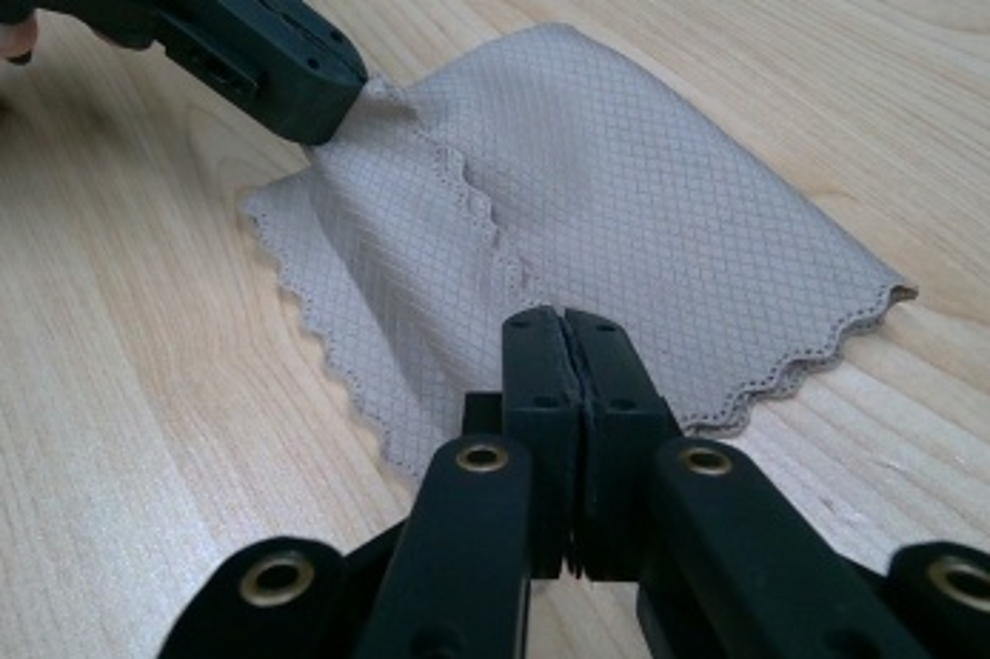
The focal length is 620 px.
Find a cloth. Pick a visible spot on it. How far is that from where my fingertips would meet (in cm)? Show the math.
Where the fingertips would meet: at (556, 378), depth ≈ 11.2 cm
Cloth: at (526, 184), depth ≈ 16.4 cm
Forward = object depth − fingertip depth = 16.4 − 11.2 = 5.2 cm
Right of the fingertips ≈ -0.4 cm
Down from the fingertips ≈ -4.8 cm
Distance = √(forward² + right² + down²) = √(5.2² + (-0.4)² + (-4.8)²) = 7.1 cm
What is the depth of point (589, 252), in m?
0.157
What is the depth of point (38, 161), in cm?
18.8
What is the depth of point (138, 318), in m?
0.156
